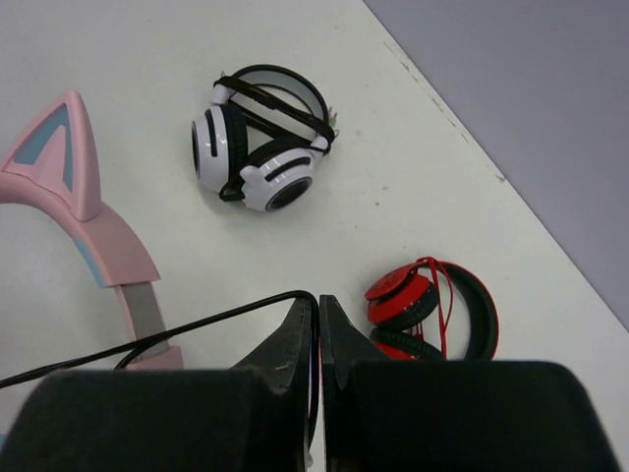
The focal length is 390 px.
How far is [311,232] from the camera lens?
505 millimetres

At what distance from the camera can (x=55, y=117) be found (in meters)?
0.155

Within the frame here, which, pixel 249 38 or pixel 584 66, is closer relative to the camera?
pixel 584 66

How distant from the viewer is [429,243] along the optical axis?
54.3 cm

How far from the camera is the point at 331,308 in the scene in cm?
12.3

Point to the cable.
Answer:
[197,324]

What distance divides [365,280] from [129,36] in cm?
44.8

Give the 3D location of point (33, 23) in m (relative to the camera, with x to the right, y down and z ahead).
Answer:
(-0.357, -0.270, 0.479)

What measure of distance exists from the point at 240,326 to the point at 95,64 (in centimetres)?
37.9

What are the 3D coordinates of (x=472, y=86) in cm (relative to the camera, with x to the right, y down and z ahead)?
(22.1, -22.0, 55.3)

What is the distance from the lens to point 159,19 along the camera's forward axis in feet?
1.708

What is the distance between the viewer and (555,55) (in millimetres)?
444

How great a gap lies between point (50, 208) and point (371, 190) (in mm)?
429

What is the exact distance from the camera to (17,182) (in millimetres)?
159

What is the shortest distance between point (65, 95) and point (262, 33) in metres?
0.468

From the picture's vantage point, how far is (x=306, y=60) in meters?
0.561

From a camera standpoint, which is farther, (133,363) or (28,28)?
(28,28)

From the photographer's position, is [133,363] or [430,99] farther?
[430,99]
